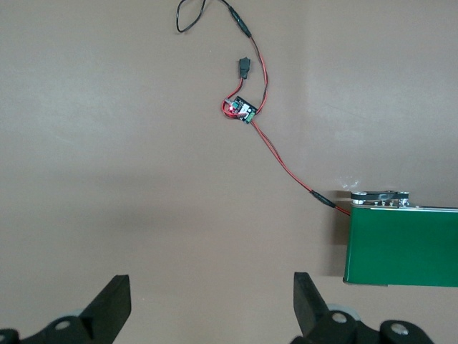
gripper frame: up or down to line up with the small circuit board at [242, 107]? up
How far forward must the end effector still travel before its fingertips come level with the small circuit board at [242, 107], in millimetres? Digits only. 396
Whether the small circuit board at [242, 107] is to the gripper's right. yes
